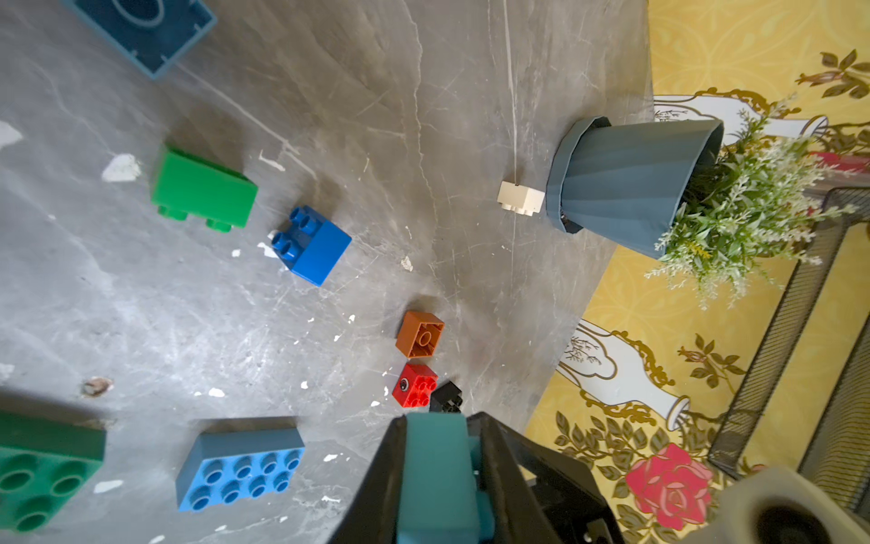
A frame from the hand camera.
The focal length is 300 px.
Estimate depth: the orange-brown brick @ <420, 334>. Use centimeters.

Looks like 26.1 centimeters.

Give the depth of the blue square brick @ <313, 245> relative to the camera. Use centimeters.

It's about 15.9 centimeters away.

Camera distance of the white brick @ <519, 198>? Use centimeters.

That's 28.6 centimeters.

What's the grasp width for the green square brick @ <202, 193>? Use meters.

That'd be about 0.021 meters.

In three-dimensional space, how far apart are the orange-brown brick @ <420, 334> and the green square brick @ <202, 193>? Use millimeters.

About 180 millimeters.

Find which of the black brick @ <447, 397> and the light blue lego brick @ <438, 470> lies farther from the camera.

The farther one is the black brick.

